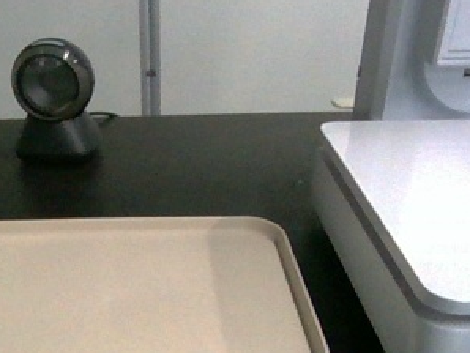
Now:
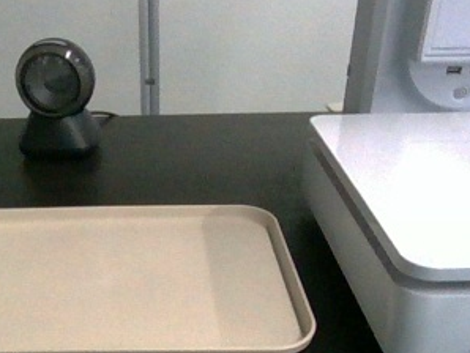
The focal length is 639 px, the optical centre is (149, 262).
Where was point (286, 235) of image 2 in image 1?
[295, 251]
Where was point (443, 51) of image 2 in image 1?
[461, 53]
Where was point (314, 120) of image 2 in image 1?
[325, 128]
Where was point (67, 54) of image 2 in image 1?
[64, 55]
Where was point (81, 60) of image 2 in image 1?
[79, 61]
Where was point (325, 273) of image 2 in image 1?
[337, 292]
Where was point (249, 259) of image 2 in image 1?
[257, 276]
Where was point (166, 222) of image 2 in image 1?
[169, 235]
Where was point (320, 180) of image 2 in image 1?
[332, 193]
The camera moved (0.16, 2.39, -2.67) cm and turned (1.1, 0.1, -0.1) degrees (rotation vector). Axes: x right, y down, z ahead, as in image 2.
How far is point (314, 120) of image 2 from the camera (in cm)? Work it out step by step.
Match in image 1: (325, 128)
Lens distortion: small
Without the rotation = (325, 128) rotated by (-1.1, -0.1, 0.1) degrees = (323, 141)
Parallax in y = 141 − 120 = 21 px
Pixels from centre = 141 − 262 = -121 px
Depth = (focal length × move down − pixels from centre × move ahead) / parallax = (639 × 2.39 − (-121) × (-2.67)) / 21 = (1527.21 − 323.07) / 21 = 1204.14 / 21 = 57.3 cm
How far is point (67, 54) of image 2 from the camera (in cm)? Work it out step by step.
Match in image 1: (64, 55)
Lens distortion: small
Without the rotation = (64, 55) rotated by (-1.1, -0.1, 0.1) degrees = (64, 68)
Parallax in y = 68 − 54 = 14 px
Pixels from centre = 68 − 262 = -194 px
Depth = (focal length × move down − pixels from centre × move ahead) / parallax = (639 × 2.39 − (-194) × (-2.67)) / 14 = (1527.21 − 517.98) / 14 = 1009.23 / 14 = 72.1 cm
